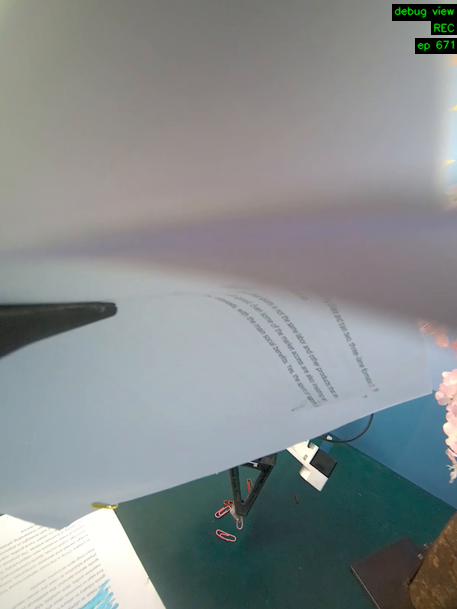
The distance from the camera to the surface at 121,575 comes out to 0.320 m.
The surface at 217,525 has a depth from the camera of 0.396 m.
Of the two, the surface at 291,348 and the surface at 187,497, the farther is the surface at 187,497.
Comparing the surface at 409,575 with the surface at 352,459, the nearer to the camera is the surface at 409,575.
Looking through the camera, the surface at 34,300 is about 0.071 m away.
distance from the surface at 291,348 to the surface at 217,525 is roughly 0.412 m
